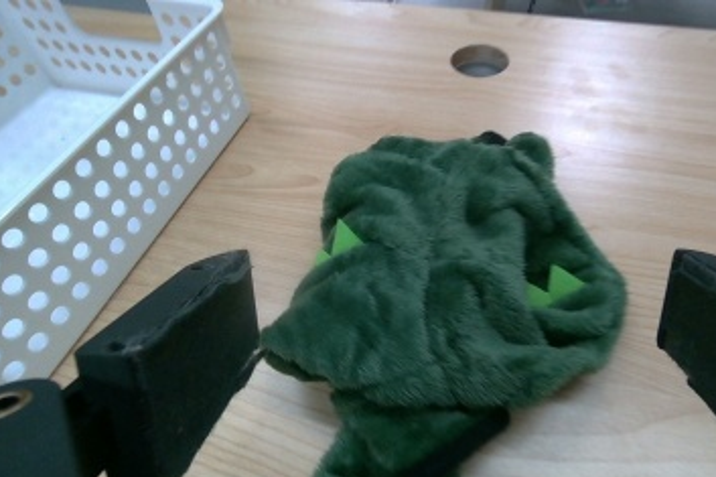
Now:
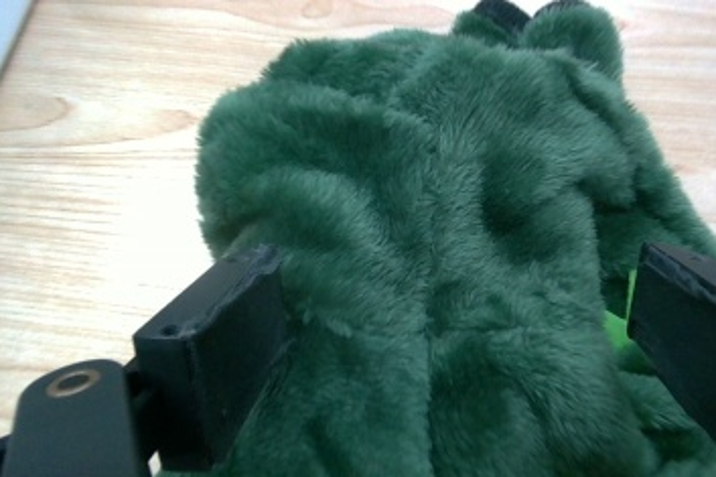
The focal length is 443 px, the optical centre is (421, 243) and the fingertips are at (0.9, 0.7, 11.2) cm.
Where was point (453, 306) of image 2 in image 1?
[444, 249]
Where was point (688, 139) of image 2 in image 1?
[602, 212]
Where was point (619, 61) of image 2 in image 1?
[550, 162]
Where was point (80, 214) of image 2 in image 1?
[249, 220]
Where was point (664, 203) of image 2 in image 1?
[570, 230]
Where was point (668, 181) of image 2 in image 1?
[570, 217]
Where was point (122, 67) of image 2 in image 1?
[283, 154]
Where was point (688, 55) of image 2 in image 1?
[607, 171]
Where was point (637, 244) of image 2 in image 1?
[556, 252]
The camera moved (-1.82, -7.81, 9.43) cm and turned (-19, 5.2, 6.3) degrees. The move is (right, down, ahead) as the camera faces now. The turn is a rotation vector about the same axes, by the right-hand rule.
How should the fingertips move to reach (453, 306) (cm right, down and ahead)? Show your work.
In image 1: (444, 249)
Lens distortion: small
Without the rotation = (444, 249) rotated by (19, -5.2, -6.3) degrees = (396, 97)
Parallax in y = 97 - 306 = -209 px
Pixels from centre = 97 - 243 = -146 px
Depth = (focal length * move down - pixels from centre * move ahead) / parallax = (443 * (-7.81) - (-146) * 9.43) / (-209) = (-3459.83 - (-1376.78)) / (-209) = -2083.05 / (-209) = 10.0 cm
Right of the camera = (x - centre x) * depth / focal length = (453 - 421) * 10.0 / 443 = 0.7 cm
Down from the camera = (y - centre y) * depth / focal length = (306 - 243) * 10.0 / 443 = 1.4 cm
From the fingertips = (right, down, depth) - fingertips = (0.7, 1.4, 10.0) - (0.9, 0.7, 11.2) = (-0.2, 0.7, -1.2) cm
Between the fingers? yes
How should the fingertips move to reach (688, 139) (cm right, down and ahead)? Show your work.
In image 1: (602, 212)
Lens distortion: small
Without the rotation = (602, 212) rotated by (19, -5.2, -6.3) degrees = (557, 39)
Parallax in x = 557 - 688 = -131 px
Pixels from centre = 557 - 421 = 136 px
Depth = (focal length * move right - pixels from centre * move ahead) / parallax = (443 * (-1.82) - 136 * 9.43) / (-131) = (-806.26 - 1282.48) / (-131) = -2088.74 / (-131) = 15.9 cm
Right of the camera ~ 9.7 cm
Down from the camera ~ -3.8 cm
From the fingertips = (right, down, depth) - fingertips = (9.7, -3.8, 15.9) - (0.9, 0.7, 11.2) = (8.8, -4.5, 4.7) cm
Between the fingers? no
